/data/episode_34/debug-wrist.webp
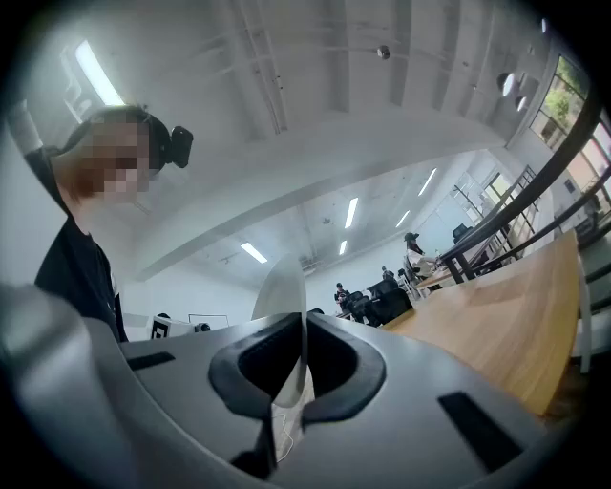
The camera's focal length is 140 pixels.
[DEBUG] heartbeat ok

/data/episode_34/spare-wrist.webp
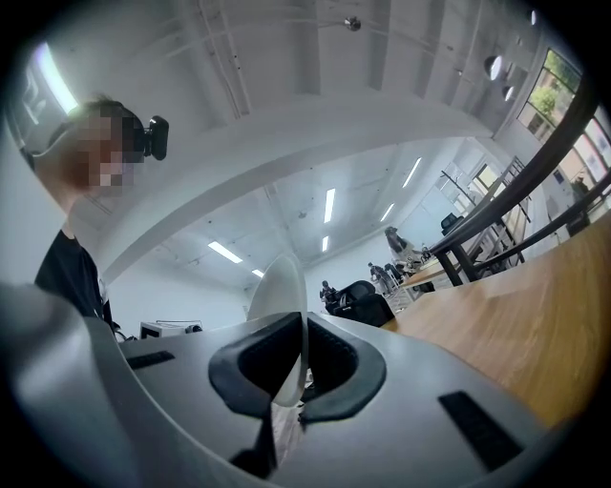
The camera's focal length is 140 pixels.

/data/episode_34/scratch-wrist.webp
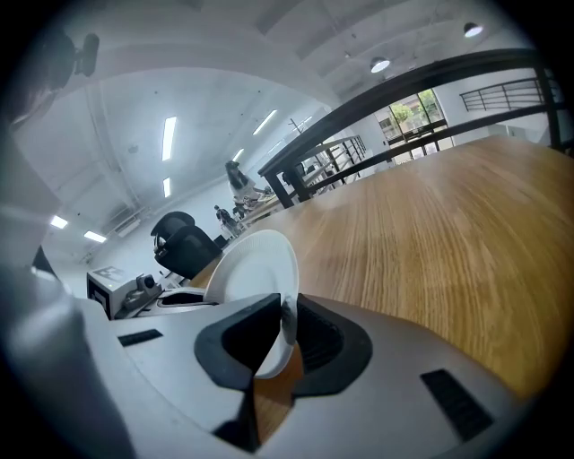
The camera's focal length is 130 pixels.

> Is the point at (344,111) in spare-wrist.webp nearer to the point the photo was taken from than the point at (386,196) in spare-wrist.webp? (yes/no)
Yes.
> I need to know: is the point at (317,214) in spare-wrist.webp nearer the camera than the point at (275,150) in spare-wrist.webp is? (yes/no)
No.
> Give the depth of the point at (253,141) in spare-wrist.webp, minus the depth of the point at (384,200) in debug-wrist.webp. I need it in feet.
-11.7 feet.
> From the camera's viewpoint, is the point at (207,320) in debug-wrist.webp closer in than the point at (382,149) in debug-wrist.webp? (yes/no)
No.
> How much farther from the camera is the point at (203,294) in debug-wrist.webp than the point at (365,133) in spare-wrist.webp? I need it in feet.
6.0 feet.
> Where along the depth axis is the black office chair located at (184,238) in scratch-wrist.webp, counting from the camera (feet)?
1.9 feet.
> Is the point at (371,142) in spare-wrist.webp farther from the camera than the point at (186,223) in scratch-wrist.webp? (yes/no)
Yes.
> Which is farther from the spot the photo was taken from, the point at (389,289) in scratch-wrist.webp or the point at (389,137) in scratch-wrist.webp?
The point at (389,137) in scratch-wrist.webp.
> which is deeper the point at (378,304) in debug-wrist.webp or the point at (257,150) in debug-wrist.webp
The point at (257,150) in debug-wrist.webp.
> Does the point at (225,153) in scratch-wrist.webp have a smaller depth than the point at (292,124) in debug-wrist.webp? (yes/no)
No.
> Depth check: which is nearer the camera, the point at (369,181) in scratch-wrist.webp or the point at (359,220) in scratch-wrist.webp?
The point at (359,220) in scratch-wrist.webp.
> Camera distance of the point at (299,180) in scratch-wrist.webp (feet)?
2.3 feet.
